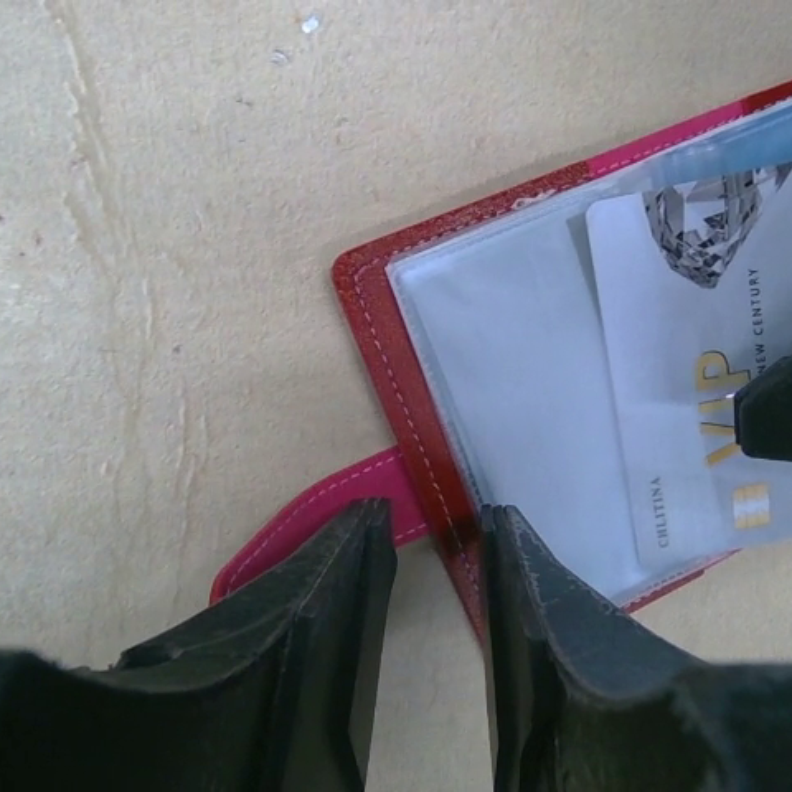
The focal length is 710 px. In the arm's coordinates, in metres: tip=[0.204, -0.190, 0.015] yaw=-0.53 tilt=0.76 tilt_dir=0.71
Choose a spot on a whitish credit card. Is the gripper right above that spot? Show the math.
Whitish credit card: pixel (703, 315)
Spot straight below the gripper: (429, 514)
Offset right in the picture ~ 0.058 m
Offset up in the picture ~ 0.042 m
Picture right, in the arm's axes = (cos(yaw), sin(yaw)) = (cos(-0.53), sin(-0.53)) = (0.863, -0.506)
Picture up, in the arm's axes = (-sin(yaw), cos(yaw)) = (0.506, 0.863)
Move = offset right * picture right + offset up * picture up = 0.058 * (0.863, -0.506) + 0.042 * (0.506, 0.863) = (0.071, 0.007) m
Goal = tip + move = (0.204, -0.190) + (0.071, 0.007) = (0.275, -0.183) m
Distance to move = sqrt(0.071**2 + 0.007**2) = 0.071 m
Lined up (within 0.02 m)? 0.071 >= 0.02, so no
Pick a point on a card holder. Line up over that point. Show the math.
Card holder: pixel (504, 365)
Spot straight below the gripper: (429, 514)
Offset right in the picture ~ 0.016 m
Offset up in the picture ~ 0.032 m
Picture right, in the arm's axes = (cos(yaw), sin(yaw)) = (cos(-0.53), sin(-0.53)) = (0.863, -0.506)
Picture up, in the arm's axes = (-sin(yaw), cos(yaw)) = (0.506, 0.863)
Move = offset right * picture right + offset up * picture up = 0.016 * (0.863, -0.506) + 0.032 * (0.506, 0.863) = (0.030, 0.020) m
Goal = tip + move = (0.204, -0.190) + (0.030, 0.020) = (0.234, -0.170) m
Distance to move = sqrt(0.030**2 + 0.020**2) = 0.036 m
Already lined up (within 0.02 m)? 0.036 >= 0.02, so no
